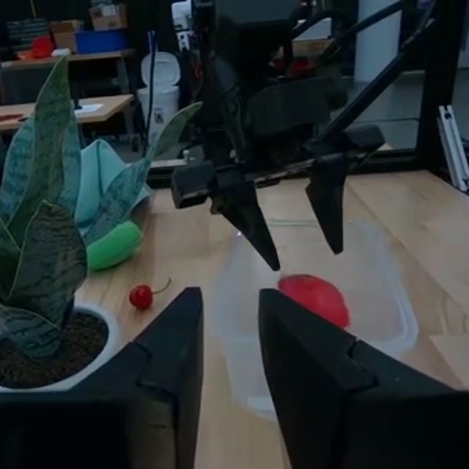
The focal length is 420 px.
If the gripper were to line up with the spiky potted plant, would it shift left or right?
left

From the fingertips, how far forward (along the gripper axis) is the spiky potted plant? In cm, please.
9.4

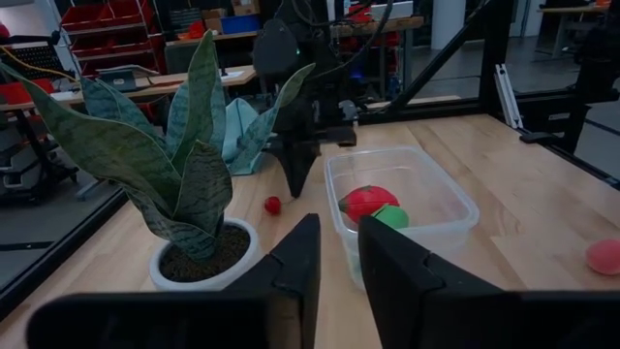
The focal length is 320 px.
If the gripper were to line up with the small red cherry at (272, 204), would it shift left or right?
left

From the fingertips, how far forward (along the gripper axis) is the pink-red toy ball at (604, 251)? In cm, please.
15.3

